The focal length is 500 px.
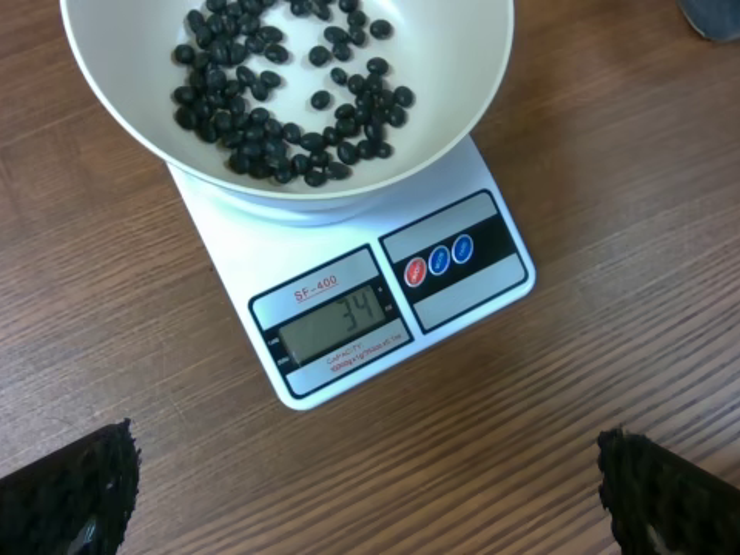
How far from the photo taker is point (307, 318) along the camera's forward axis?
9.85 inches

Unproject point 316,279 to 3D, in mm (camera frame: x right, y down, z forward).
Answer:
(-27, 1, 252)

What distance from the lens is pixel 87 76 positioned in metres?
0.170

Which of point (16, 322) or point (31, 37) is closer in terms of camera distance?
point (16, 322)

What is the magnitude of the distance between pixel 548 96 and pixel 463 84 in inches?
4.75

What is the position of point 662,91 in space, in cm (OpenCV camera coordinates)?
(19.1, -12.1, 32.0)

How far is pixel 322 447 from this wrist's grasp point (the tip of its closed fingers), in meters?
0.177

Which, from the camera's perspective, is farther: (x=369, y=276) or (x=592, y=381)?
(x=592, y=381)

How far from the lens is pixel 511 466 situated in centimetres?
27.1

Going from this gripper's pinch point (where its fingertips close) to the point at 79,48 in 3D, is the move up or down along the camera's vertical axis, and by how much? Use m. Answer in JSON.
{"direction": "up", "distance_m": 0.112}

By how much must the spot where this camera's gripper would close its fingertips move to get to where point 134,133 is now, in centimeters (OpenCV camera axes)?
(-8.0, -8.2, 7.4)

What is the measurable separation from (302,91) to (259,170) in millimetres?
48

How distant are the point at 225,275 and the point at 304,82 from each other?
10.3cm

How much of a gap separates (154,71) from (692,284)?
320 millimetres

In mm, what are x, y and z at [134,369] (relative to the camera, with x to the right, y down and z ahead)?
(-120, 47, 256)

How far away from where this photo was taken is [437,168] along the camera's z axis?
26.8 centimetres

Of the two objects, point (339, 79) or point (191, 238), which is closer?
point (339, 79)

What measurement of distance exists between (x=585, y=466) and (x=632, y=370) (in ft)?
0.204

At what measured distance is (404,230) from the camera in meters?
0.261

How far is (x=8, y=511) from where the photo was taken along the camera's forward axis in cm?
6.4

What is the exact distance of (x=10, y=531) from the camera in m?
0.065

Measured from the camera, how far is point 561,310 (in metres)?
0.288

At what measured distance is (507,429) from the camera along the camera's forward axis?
0.899ft

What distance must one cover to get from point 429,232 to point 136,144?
0.546ft

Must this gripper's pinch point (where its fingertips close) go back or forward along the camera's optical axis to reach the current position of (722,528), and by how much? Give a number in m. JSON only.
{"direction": "back", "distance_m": 0.029}
